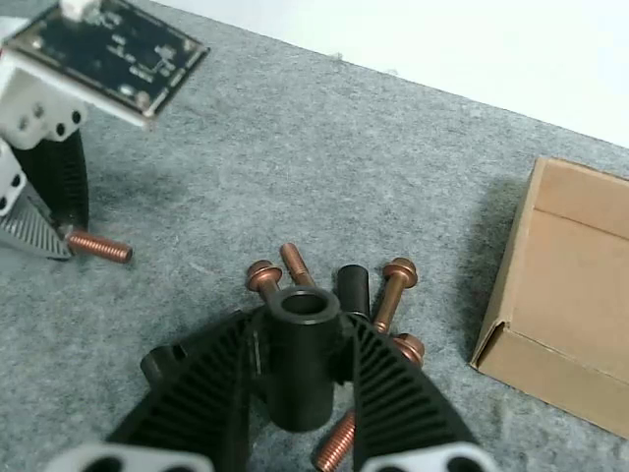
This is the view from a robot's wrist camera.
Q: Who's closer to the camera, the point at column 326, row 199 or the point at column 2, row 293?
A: the point at column 2, row 293
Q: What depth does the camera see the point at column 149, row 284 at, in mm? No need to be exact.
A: 238 millimetres
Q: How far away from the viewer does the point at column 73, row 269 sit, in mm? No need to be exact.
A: 241 millimetres
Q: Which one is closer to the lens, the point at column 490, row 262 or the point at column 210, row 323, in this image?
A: the point at column 210, row 323
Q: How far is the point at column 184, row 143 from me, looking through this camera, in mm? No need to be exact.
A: 331 millimetres
